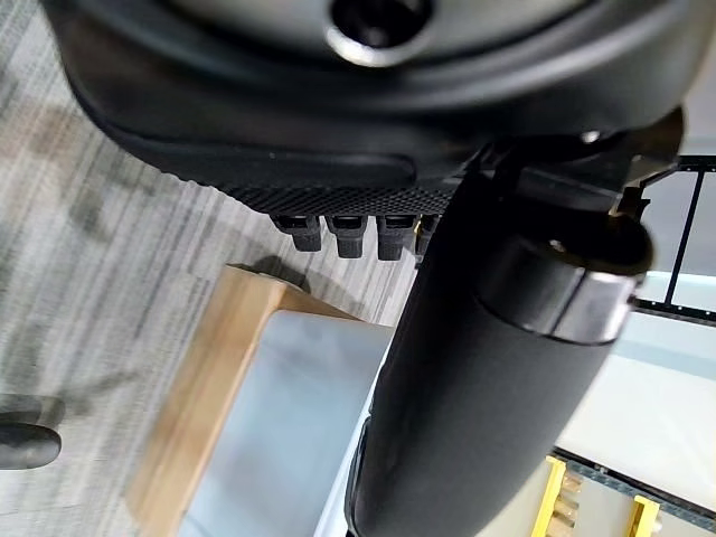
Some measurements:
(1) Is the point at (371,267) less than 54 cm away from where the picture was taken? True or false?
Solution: false
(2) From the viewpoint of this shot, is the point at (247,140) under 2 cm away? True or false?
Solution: false
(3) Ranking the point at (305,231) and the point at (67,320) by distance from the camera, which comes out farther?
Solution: The point at (67,320) is more distant.
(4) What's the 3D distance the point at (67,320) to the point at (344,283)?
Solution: About 64.3 cm, straight-line.
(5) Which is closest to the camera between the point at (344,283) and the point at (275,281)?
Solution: The point at (275,281), it seems.
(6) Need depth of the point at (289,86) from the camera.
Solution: I'd say 4.5 cm.
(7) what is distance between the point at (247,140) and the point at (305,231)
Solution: Close to 10.0 cm.
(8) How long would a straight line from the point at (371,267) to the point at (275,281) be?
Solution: approx 57.1 cm
